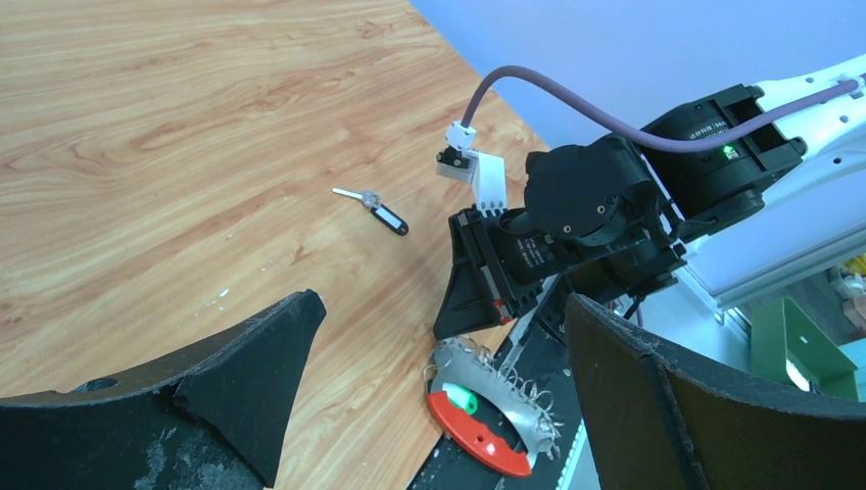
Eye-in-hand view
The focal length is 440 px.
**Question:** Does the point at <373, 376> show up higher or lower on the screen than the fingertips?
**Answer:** Lower.

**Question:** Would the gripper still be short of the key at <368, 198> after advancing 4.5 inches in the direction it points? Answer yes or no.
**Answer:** Yes.

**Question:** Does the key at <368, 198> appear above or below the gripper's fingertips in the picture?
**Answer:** Above.

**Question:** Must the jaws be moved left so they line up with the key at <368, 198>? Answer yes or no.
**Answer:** Yes.

